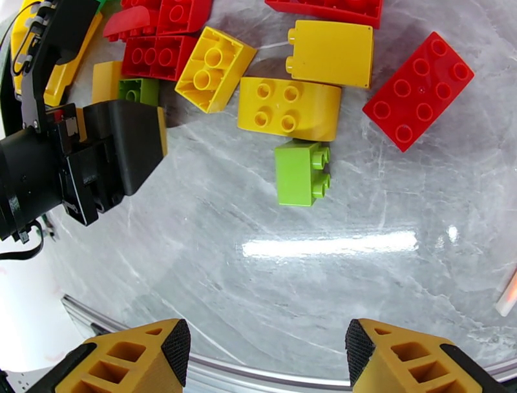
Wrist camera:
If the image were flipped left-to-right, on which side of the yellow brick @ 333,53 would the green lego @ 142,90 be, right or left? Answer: right
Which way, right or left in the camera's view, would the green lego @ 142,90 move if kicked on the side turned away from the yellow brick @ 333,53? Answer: right
